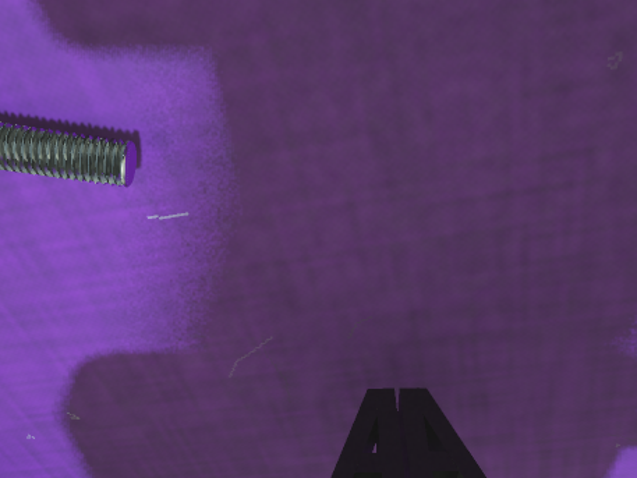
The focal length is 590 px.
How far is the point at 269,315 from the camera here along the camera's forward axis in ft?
0.323

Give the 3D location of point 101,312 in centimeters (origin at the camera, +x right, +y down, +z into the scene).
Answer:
(-3.6, 1.2, 9.9)

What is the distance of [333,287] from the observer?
0.094m

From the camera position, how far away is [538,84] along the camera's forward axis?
0.239 feet

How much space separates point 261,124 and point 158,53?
0.049 ft

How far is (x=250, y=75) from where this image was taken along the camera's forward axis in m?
0.074

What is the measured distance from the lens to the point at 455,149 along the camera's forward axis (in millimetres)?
79

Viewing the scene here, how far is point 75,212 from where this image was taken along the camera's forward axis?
87mm

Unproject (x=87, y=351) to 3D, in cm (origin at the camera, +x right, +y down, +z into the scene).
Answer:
(-4.1, 2.0, 10.5)

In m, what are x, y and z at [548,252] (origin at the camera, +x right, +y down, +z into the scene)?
(0.035, 0.002, 0.089)

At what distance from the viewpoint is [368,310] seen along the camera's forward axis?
0.097 m

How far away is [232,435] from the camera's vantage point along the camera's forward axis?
120 mm

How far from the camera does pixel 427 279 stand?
0.093 metres
